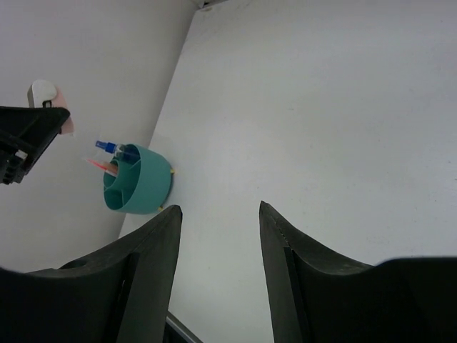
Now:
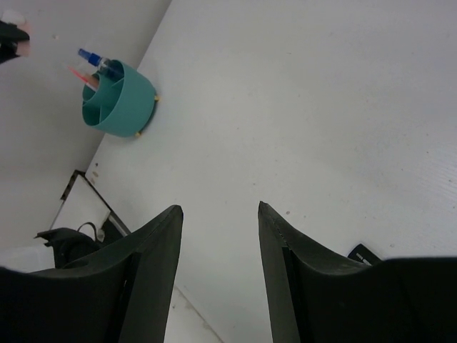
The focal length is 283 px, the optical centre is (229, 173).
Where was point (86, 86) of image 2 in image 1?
[105, 174]
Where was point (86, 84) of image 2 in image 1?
[106, 172]
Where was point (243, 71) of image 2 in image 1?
[250, 131]
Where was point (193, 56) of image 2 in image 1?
[200, 126]
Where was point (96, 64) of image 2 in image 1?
[113, 151]
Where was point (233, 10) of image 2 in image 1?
[229, 79]
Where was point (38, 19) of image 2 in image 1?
hidden
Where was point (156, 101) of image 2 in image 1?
[172, 173]
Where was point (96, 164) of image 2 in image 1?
hidden
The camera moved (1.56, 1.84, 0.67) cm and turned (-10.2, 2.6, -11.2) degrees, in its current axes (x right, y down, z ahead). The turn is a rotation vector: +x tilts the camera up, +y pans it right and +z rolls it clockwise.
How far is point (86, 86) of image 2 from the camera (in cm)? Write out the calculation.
Match in image 1: (105, 174)
Lens distortion: small
With the camera's turn undone = (105, 174) rotated by (10.2, -2.6, 11.2) degrees = (94, 96)
Parallax in y = 96 - 86 = 10 px
Pixels from centre = 96 - 173 = -77 px
Depth = (focal length × move down - pixels from centre × move ahead) / parallax = (283 × 1.84 - (-77) × 0.67) / 10 = (520.72 - (-51.59)) / 10 = 572.31 / 10 = 57.2 cm
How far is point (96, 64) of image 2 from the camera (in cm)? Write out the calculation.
Match in image 1: (113, 151)
Lens distortion: small
With the camera's turn undone = (113, 151) rotated by (10.2, -2.6, 11.2) degrees = (105, 73)
Parallax in x = 105 - 96 = 9 px, too small to triangulate
Estimated depth ≈ 56.2 cm
